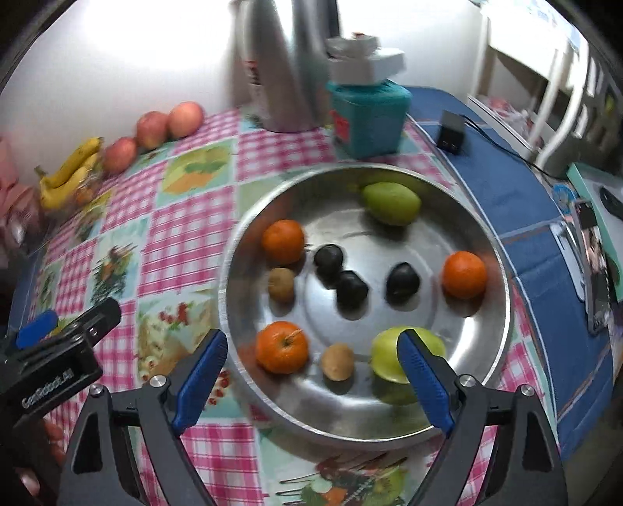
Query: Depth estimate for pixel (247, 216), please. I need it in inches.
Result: approx. 7.6 inches
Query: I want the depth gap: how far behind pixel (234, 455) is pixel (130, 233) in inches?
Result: approx. 4.6 inches
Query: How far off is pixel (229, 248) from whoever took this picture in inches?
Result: approx. 7.2 inches
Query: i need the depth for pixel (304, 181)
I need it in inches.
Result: approx. 8.2 inches
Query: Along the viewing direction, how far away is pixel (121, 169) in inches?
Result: approx. 12.9 inches
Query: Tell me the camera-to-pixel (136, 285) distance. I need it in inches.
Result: approx. 8.5 inches
